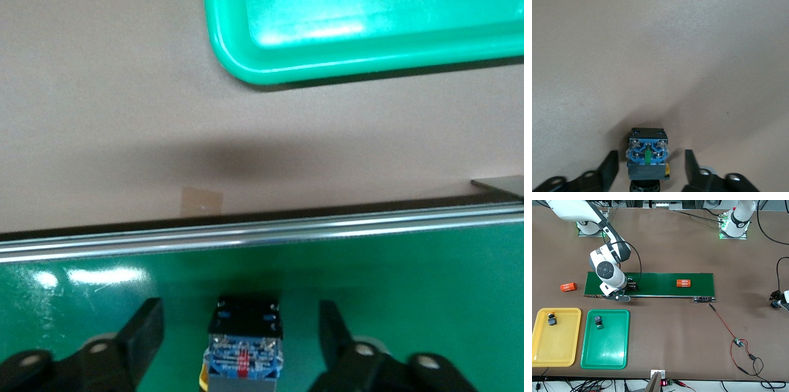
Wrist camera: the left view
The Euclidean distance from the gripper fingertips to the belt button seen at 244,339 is 13 mm.
